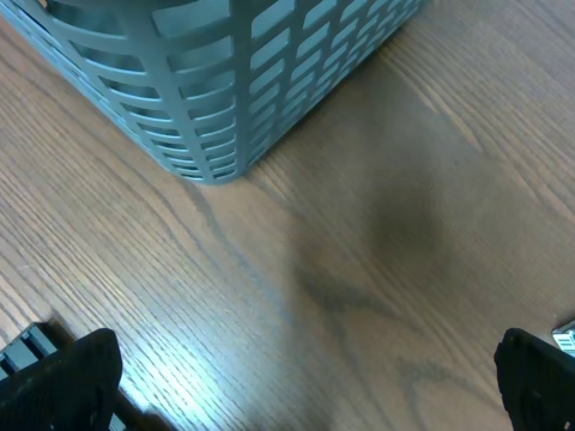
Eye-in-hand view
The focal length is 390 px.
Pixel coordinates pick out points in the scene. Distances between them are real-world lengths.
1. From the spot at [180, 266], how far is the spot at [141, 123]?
14.7 cm
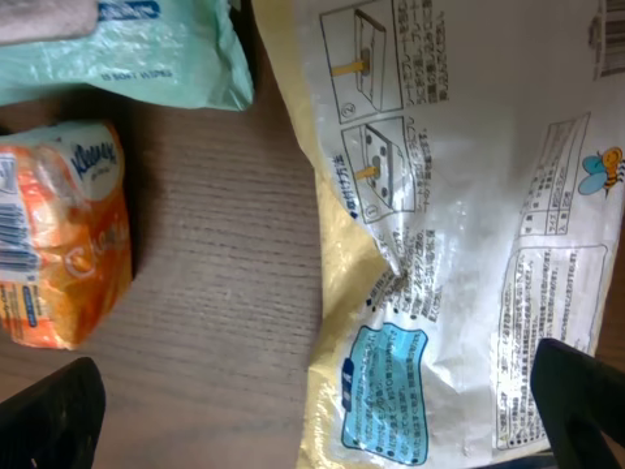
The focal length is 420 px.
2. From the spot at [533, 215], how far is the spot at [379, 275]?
5.4 cm
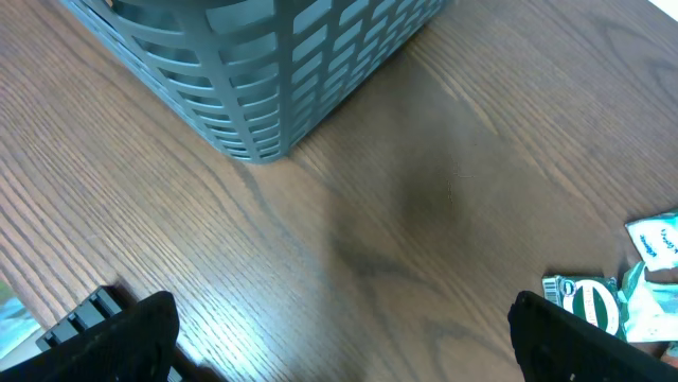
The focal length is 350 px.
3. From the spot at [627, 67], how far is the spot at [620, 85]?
3.2 cm
